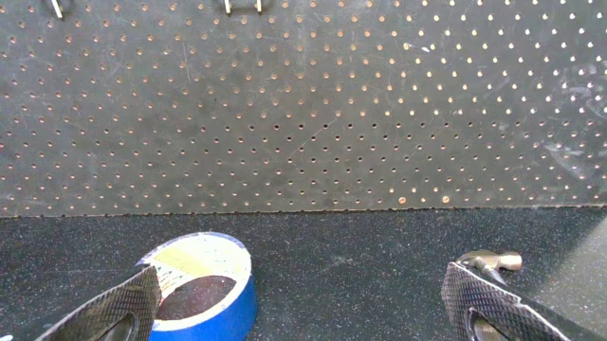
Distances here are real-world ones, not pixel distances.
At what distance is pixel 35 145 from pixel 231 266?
26.1cm

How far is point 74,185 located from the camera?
0.351 meters

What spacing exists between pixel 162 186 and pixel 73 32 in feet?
0.554

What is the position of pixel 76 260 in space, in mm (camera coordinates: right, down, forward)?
(-225, 87, 308)

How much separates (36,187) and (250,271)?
0.968 feet

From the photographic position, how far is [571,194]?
1.171 ft

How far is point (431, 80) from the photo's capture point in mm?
304

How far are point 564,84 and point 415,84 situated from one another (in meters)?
0.149

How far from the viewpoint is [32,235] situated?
1.116 ft

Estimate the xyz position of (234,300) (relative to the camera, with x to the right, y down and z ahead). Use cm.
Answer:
(-4.6, 8.9, 21.5)

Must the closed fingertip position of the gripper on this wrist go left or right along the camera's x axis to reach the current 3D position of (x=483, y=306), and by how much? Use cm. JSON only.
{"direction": "right", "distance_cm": 4.6}

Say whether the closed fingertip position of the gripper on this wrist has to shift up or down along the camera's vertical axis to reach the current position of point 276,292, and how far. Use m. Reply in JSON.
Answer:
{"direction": "down", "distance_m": 0.072}

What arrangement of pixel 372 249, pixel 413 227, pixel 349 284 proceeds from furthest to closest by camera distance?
pixel 413 227, pixel 372 249, pixel 349 284

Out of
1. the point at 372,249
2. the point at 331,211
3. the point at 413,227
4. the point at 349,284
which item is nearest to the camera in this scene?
the point at 349,284

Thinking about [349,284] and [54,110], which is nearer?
[349,284]

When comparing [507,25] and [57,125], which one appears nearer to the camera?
[507,25]

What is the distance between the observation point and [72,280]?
11.21 inches

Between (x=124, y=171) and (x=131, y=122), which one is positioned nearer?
(x=131, y=122)

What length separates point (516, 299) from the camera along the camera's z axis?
70 mm

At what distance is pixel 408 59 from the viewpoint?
0.296 m

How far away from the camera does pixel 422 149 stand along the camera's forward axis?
0.333 metres

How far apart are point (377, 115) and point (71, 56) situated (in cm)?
30.5

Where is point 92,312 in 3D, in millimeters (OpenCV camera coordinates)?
(-46, 31, 68)

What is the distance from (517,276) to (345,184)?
0.591 feet

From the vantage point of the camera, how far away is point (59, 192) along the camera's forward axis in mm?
355

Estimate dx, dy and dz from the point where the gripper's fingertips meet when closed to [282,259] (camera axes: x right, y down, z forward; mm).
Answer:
(-19, 53, 202)

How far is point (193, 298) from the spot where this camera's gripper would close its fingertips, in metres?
0.204
